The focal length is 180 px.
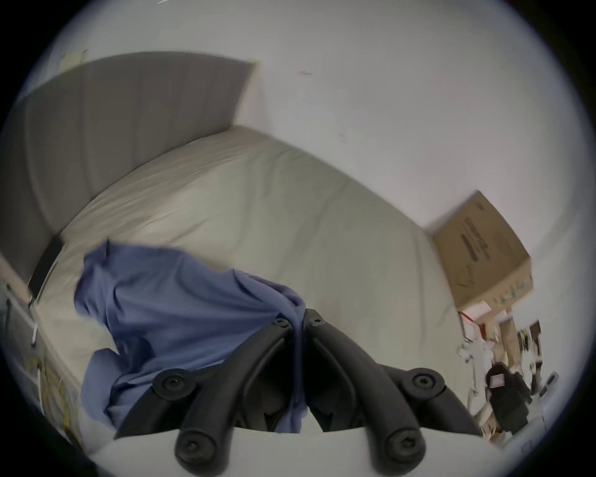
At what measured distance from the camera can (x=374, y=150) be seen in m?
0.795

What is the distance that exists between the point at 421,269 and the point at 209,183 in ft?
2.908

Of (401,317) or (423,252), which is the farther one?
(423,252)

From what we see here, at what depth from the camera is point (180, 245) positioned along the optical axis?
1.001ft

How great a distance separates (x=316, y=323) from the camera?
8.9cm

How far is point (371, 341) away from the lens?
34.8 cm

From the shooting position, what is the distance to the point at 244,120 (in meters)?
0.812

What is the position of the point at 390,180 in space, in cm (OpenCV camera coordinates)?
(52.0, -33.4, 87.9)

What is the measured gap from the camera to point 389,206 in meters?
0.956

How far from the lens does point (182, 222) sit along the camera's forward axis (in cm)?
34.1

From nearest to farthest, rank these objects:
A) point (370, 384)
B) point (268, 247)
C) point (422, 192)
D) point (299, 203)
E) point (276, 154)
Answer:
point (370, 384) → point (268, 247) → point (299, 203) → point (276, 154) → point (422, 192)

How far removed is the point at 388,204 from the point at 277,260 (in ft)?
2.819

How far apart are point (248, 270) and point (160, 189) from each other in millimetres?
330

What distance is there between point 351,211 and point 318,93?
0.607 meters

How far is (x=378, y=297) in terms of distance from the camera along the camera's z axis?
44.6 cm

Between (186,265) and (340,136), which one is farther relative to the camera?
(340,136)

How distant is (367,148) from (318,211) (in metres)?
0.530

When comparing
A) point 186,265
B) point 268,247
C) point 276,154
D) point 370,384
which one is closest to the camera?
point 370,384

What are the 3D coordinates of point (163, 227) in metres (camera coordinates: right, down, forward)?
(-0.290, -0.025, 0.309)

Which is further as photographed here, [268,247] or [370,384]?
[268,247]

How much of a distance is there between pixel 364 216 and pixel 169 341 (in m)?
0.747

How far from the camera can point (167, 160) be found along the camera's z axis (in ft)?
1.451

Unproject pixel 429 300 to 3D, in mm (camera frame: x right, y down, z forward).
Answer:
(521, 242, 551)
